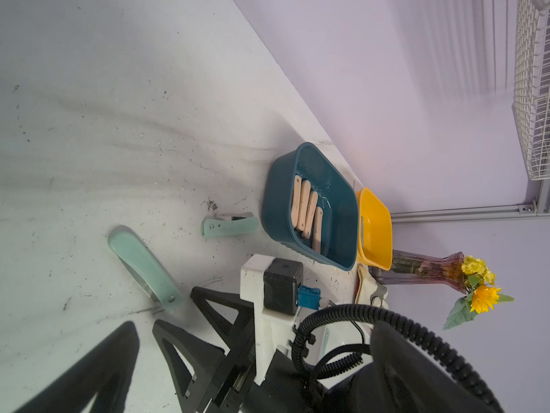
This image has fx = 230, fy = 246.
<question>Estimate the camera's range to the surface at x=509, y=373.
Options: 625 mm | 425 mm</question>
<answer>625 mm</answer>
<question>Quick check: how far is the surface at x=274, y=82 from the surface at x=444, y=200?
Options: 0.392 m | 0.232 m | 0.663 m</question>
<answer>0.663 m</answer>
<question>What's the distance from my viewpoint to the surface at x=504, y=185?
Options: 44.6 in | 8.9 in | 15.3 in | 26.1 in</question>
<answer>26.1 in</answer>
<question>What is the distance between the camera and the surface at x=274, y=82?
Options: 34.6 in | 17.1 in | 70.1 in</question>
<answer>17.1 in</answer>
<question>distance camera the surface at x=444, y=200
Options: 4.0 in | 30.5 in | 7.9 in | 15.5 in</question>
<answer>30.5 in</answer>
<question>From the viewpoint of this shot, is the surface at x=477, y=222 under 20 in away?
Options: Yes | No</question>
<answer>No</answer>
